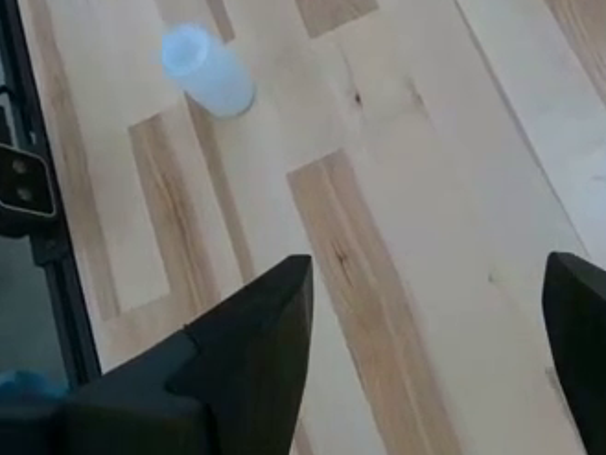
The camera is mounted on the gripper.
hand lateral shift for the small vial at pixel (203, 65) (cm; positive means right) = -10.0
